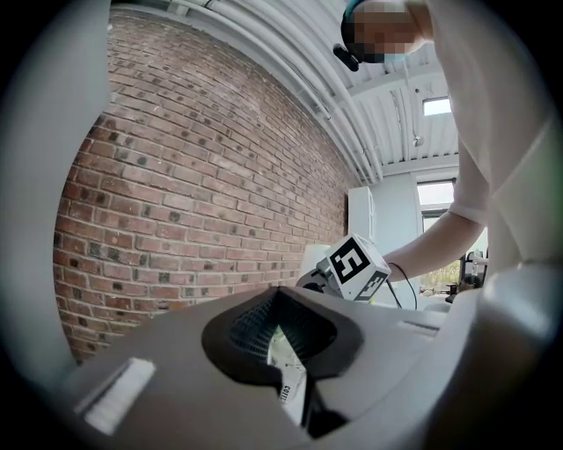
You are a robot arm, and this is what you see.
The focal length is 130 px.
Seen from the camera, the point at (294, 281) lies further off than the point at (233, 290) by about 33 cm.
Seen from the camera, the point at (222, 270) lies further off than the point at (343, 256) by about 37 cm.
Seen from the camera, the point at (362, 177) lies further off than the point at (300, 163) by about 155 cm.
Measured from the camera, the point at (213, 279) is 52 cm away.
